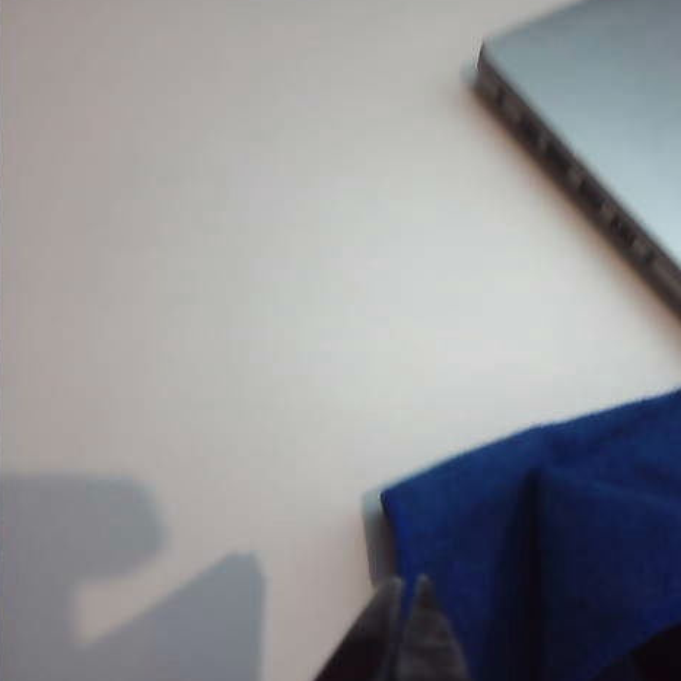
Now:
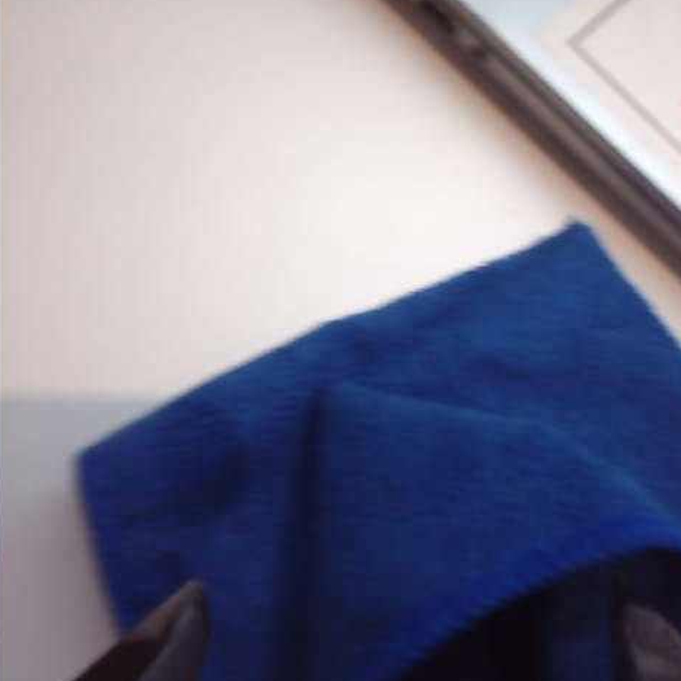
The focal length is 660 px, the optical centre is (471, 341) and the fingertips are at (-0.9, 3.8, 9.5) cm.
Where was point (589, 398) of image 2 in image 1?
out of view
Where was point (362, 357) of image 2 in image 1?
[559, 454]
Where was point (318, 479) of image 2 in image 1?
[544, 531]
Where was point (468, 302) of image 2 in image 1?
[635, 425]
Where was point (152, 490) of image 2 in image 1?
[432, 522]
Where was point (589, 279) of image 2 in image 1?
out of view
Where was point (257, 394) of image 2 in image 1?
[497, 467]
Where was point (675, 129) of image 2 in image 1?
out of view
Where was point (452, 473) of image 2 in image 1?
[654, 535]
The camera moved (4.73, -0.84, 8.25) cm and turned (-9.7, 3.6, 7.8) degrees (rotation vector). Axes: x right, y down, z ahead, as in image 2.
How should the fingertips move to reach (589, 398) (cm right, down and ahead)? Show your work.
Same point in image 1: out of view, so can't triangulate
Estimated depth ≈ 15.8 cm
Right of the camera = (x - centre x) × depth / focal length = (589 - 471) × 15.8 / 660 = 2.8 cm
Down from the camera = (y - centre y) × depth / focal length = (398 - 341) × 15.8 / 660 = 1.4 cm
Offset = (right, down, depth) - fingertips = (2.8, 1.4, 15.8) - (-0.9, 3.8, 9.5) = (3.7, -2.4, 6.3) cm
Between the fingers? no
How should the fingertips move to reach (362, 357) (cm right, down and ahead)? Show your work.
Same point in image 1: (559, 454)
Lens distortion: small
With the camera's turn undone = (559, 454) rotated by (9.7, -3.6, -7.8) degrees = (523, 331)
Shift in x = 523 - 362 = 161 px
Pixels from centre = 523 - 471 = 52 px
Depth = (focal length × move right - pixels from centre × move ahead) / shift = (660 × 4.73 - 52 × 8.25) / 161 = (3121.8 - 429) / 161 = 2692.8 / 161 = 16.7 cm
Right of the camera = (x - centre x) × depth / focal length = (362 - 471) × 16.7 / 660 = -2.8 cm
Down from the camera = (y - centre y) × depth / focal length = (357 - 341) × 16.7 / 660 = 0.4 cm
Offset = (right, down, depth) - fingertips = (-2.8, 0.4, 16.7) - (-0.9, 3.8, 9.5) = (-1.9, -3.4, 7.2) cm
Between the fingers? no
